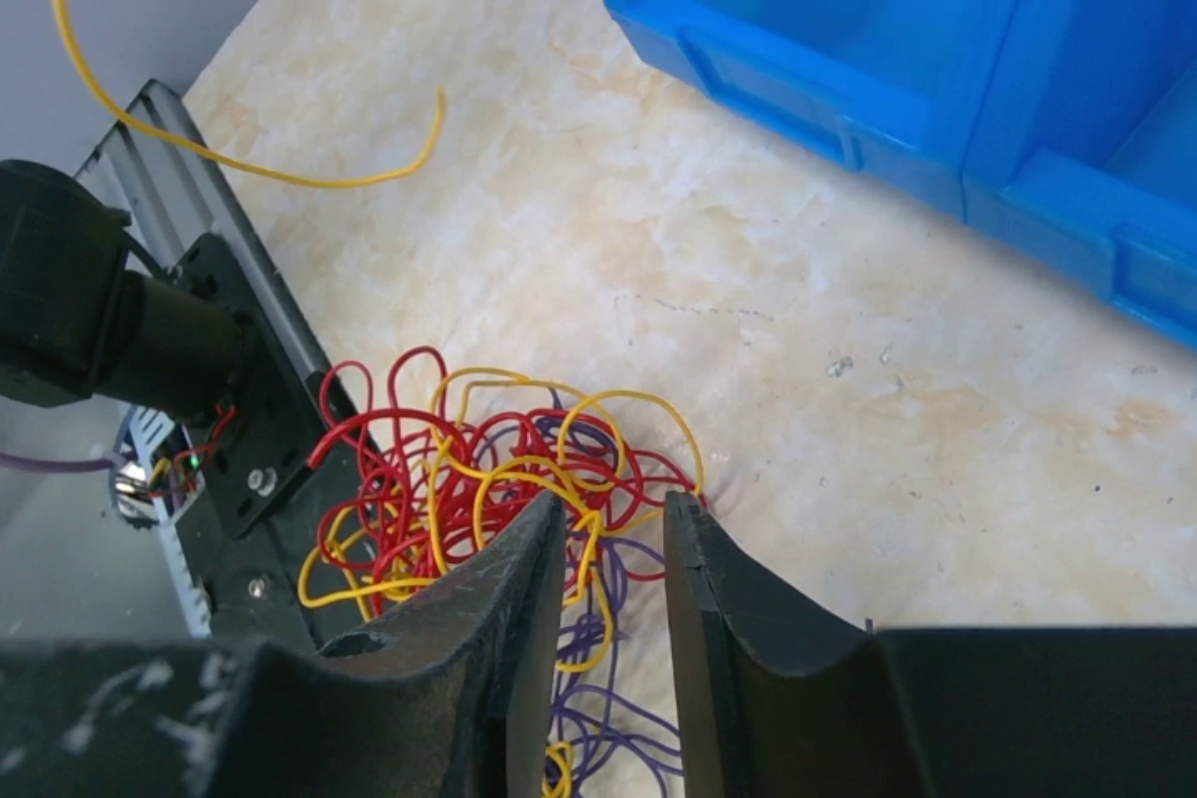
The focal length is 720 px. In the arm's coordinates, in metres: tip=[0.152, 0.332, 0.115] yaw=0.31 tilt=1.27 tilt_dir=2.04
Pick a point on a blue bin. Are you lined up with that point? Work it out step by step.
Blue bin: pixel (857, 73)
Where the gripper would land if it went straight down: (762, 567)
Gap right in the picture ~ 0.054 m
Gap up in the picture ~ 0.131 m
Picture right, in the arm's axes = (cos(yaw), sin(yaw)) = (cos(0.31), sin(0.31)) = (0.952, 0.305)
Picture up, in the arm's axes = (-sin(yaw), cos(yaw)) = (-0.305, 0.952)
Move = gap right * picture right + gap up * picture up = 0.054 * (0.952, 0.305) + 0.131 * (-0.305, 0.952) = (0.011, 0.141) m
New position = tip + move = (0.152, 0.332) + (0.011, 0.141) = (0.163, 0.473) m
Length of the move = sqrt(0.011**2 + 0.141**2) = 0.141 m
Lined up (within 0.02 m)? 0.141 >= 0.02, so no
